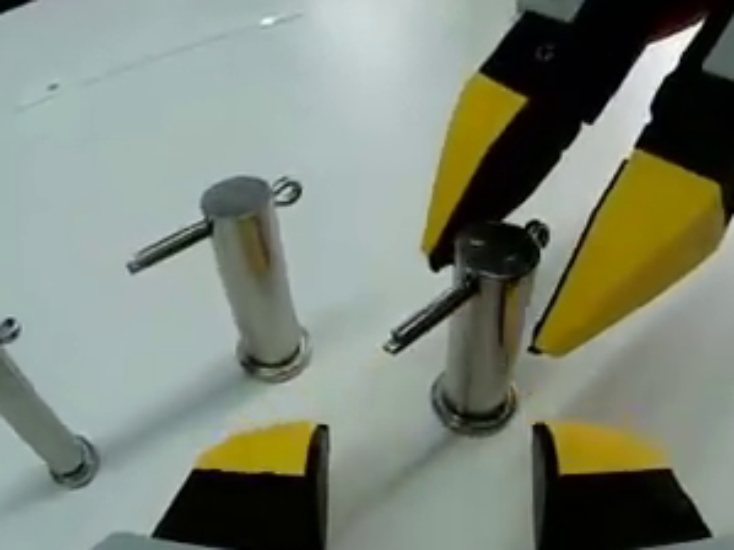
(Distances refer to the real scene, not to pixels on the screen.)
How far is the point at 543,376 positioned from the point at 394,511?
6.7 centimetres

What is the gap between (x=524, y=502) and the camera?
0.432 ft

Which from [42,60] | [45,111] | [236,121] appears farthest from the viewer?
[42,60]

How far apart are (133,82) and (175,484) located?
1.076ft

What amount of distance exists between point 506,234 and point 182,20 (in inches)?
19.97

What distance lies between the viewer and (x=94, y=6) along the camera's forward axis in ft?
1.953

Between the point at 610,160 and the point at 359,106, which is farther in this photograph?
the point at 359,106

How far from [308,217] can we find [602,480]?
0.567 ft

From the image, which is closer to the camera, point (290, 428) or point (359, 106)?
point (290, 428)

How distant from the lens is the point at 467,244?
11.5 centimetres

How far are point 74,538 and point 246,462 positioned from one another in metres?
0.080

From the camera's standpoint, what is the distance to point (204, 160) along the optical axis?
26.6cm

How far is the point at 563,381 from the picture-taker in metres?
0.161

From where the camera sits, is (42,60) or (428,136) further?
(42,60)

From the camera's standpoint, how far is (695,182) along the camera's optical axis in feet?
0.275

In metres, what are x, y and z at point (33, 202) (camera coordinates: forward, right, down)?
(0.243, -0.185, -0.032)

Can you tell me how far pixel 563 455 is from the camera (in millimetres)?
93

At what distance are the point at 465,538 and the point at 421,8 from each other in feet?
1.636

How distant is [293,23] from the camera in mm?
449

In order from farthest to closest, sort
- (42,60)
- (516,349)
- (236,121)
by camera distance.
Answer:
(42,60) → (236,121) → (516,349)

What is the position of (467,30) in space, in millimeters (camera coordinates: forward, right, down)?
(427, 89, -219)

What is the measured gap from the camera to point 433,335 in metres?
0.178

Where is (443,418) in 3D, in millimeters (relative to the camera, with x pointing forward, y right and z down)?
(152, 22, 44)
